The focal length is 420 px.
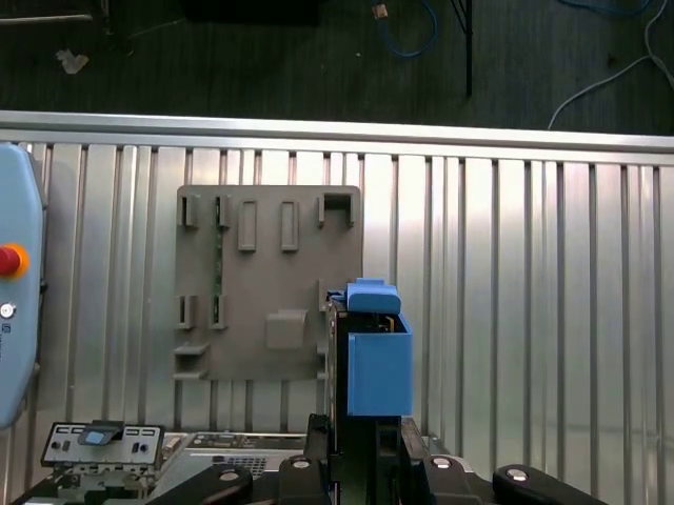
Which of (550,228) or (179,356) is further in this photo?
(550,228)

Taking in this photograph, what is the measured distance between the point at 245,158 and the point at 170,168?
8.7 cm

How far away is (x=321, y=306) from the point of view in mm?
456

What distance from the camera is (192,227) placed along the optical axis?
1.512 feet

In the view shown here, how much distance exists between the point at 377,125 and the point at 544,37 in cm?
122.1

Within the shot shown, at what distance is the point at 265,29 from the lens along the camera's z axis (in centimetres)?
131.6

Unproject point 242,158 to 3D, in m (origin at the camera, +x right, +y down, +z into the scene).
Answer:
(-0.109, -0.114, 0.478)

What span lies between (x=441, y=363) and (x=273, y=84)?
3.660 ft

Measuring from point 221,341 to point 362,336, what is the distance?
367mm

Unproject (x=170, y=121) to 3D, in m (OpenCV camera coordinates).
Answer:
(-0.192, -0.157, 0.476)

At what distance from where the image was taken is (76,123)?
1.545 ft

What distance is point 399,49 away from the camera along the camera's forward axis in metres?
1.33

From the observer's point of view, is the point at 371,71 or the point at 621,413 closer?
the point at 621,413

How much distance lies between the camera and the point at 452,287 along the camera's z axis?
48.1 cm

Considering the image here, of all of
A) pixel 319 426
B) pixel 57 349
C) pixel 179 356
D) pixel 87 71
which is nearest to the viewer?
pixel 319 426

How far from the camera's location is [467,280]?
48.2 centimetres

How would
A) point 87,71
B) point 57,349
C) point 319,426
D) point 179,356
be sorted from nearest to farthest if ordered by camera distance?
point 319,426
point 179,356
point 57,349
point 87,71

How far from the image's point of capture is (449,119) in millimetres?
1326

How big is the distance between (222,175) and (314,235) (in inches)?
5.02

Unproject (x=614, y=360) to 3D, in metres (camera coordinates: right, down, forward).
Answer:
(0.325, 0.120, 0.483)

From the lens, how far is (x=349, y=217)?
470mm

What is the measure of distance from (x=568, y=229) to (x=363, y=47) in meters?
1.07
